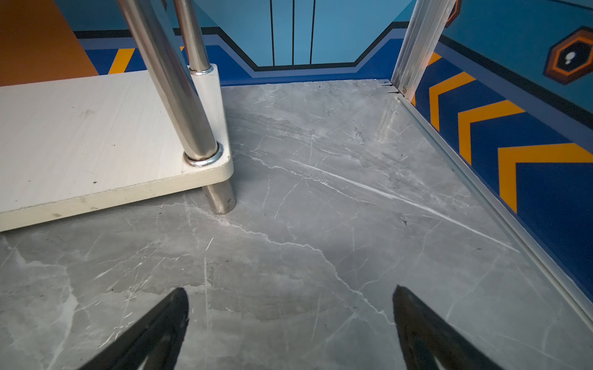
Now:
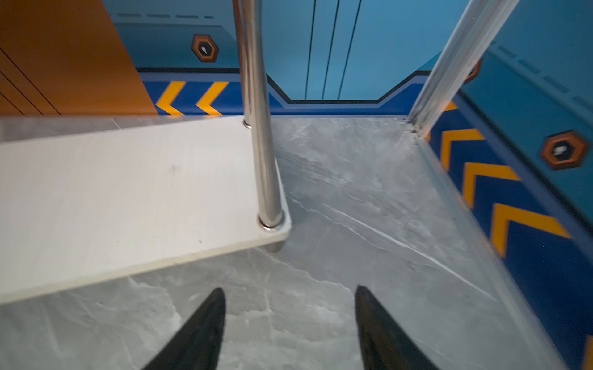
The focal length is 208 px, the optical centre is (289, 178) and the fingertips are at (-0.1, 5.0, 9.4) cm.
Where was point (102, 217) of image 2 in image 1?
out of view
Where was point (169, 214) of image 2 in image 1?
[62, 156]
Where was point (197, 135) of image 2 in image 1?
[128, 84]
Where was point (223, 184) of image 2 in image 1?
[147, 124]
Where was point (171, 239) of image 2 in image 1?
[53, 182]
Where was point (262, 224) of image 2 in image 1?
[188, 159]
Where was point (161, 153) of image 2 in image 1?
[77, 99]
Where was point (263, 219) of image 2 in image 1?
[190, 153]
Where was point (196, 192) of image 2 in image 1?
[109, 133]
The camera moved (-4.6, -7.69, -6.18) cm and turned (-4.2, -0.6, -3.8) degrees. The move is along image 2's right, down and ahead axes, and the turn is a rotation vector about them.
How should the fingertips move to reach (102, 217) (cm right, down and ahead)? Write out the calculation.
Same point in image 1: out of view, so can't triangulate
Estimated depth ≈ 22.2 cm
Right of the camera ≈ -20.0 cm
Down from the camera ≈ 3.9 cm
Offset = (right, down, depth) - fingertips = (-20.0, 3.9, 22.2) - (-0.1, 5.0, 9.4) = (-19.9, -1.1, 12.8) cm
Would closing now pinch that exact spot? no
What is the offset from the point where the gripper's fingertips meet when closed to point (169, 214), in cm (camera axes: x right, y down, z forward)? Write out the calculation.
Same point in image 1: (62, 156)
Lens distortion: small
Without the rotation = (62, 156) rotated by (4.2, 0.6, 3.8) degrees = (66, 126)
Disparity in x = 66 - 169 = -103 px
Pixels from centre = 66 - 289 = -223 px
Depth = (focal length * move right - pixels from centre * move ahead) / disparity = (208 * (-4.6) - (-223) * (-6.18)) / (-103) = (-956.8 - 1378.14) / (-103) = -2334.94 / (-103) = 22.7 cm
Right of the camera ≈ -13.1 cm
Down from the camera ≈ 3.6 cm
Offset = (right, down, depth) - fingertips = (-13.1, 3.6, 22.7) - (-0.1, 5.0, 9.4) = (-13.0, -1.4, 13.3) cm
Would closing now pinch that exact spot? no
